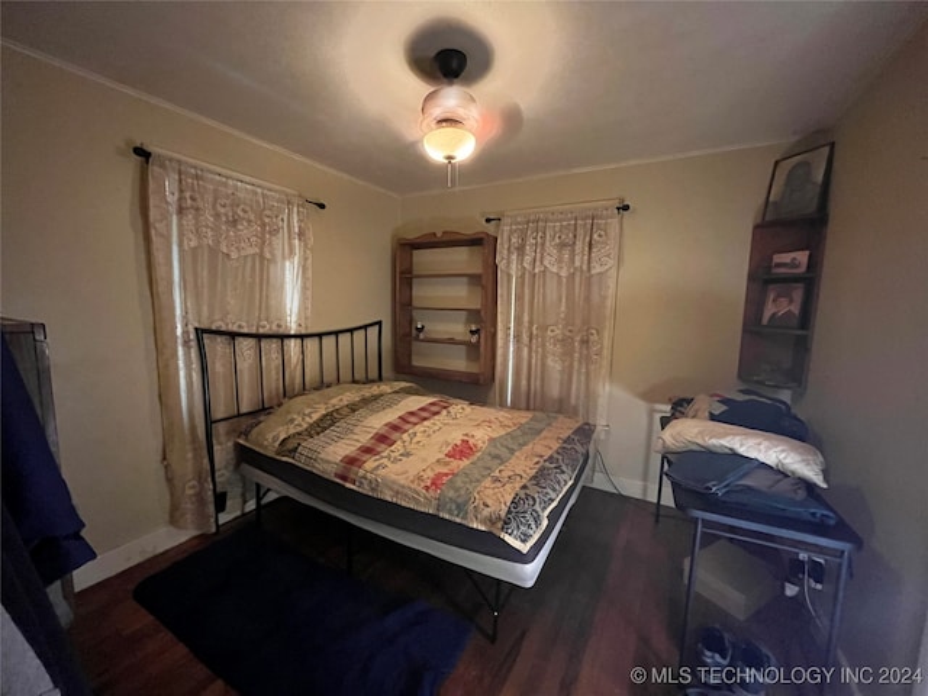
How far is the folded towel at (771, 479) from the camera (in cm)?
127.9
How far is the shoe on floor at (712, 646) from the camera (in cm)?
133.9
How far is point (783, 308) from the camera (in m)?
1.922
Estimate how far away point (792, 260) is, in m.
1.880
